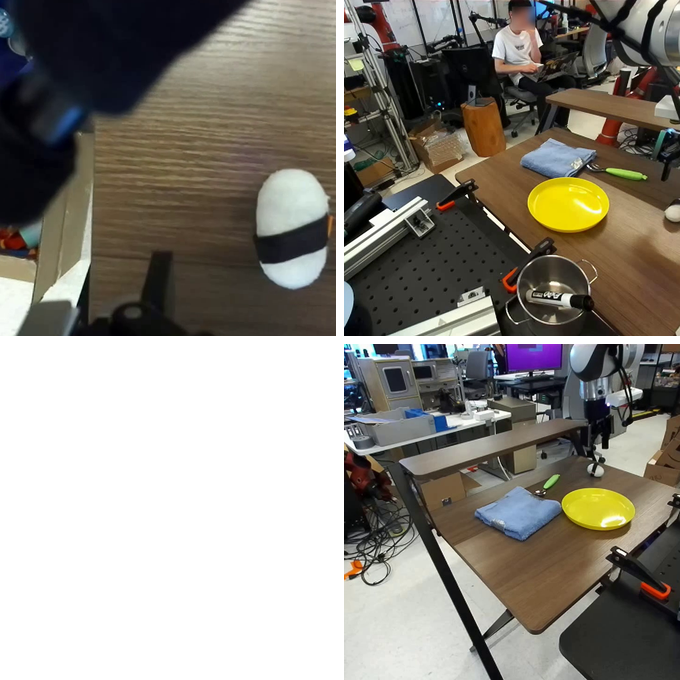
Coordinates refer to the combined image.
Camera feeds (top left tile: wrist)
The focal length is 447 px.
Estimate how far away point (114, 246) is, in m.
0.23
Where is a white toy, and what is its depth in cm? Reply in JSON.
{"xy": [292, 216], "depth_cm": 19.5}
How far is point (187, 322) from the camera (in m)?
0.24
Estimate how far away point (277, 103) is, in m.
0.22
